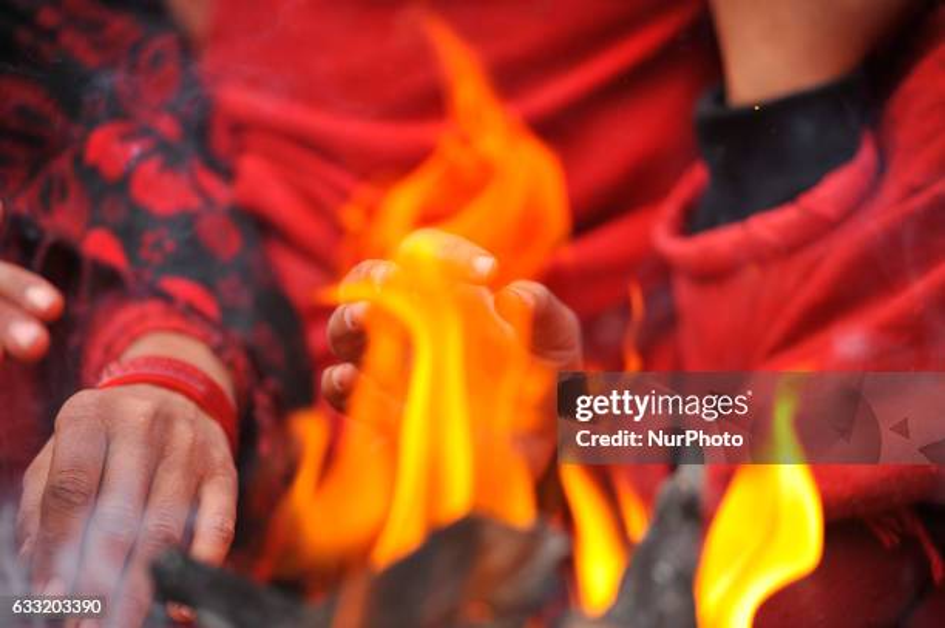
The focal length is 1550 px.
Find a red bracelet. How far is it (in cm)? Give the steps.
Location: (178, 384)
Opposite edges: (111, 363), (235, 409)
Apparent size = sqrt((235 - 111)^2 + (409 - 363)^2) = 132 px
True size ≈ 6.0 cm
Distance from the camera = focal length * true size / apparent size = 1550 * 6.0 / 132 = 70.5 cm
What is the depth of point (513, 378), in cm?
70.1
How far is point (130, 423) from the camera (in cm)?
66.8
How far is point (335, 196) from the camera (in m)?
0.817
